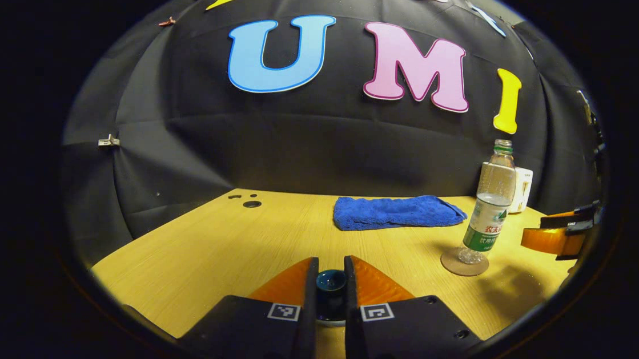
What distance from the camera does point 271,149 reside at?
1.728ft

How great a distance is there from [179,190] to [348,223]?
61.3cm

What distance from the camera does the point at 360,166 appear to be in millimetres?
528

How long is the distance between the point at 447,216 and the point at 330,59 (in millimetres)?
554

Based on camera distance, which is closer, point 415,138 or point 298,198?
point 415,138

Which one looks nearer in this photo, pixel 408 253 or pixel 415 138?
pixel 408 253

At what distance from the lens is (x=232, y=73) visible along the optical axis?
413mm

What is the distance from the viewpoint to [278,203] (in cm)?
52.0

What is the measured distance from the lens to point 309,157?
1.737 feet

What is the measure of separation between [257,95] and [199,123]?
0.243 metres

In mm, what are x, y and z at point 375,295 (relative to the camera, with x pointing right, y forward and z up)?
(31, 81, -76)

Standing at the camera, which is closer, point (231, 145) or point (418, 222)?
point (418, 222)

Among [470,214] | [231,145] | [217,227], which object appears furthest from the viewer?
[231,145]

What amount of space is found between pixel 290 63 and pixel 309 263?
51.7 cm

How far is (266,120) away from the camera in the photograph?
0.485m

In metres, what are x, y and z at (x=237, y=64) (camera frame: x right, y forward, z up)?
(-0.248, 0.401, 0.383)

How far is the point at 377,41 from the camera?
0.345m

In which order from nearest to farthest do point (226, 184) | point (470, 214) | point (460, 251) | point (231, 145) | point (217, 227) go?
1. point (460, 251)
2. point (217, 227)
3. point (470, 214)
4. point (231, 145)
5. point (226, 184)

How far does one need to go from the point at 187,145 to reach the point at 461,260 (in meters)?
0.840

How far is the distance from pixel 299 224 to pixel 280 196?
7.92 inches

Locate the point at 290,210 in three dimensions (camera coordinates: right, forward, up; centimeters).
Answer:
(-7.8, 47.7, -9.3)

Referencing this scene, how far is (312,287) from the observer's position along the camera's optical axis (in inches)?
3.84

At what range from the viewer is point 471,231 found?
0.199 m
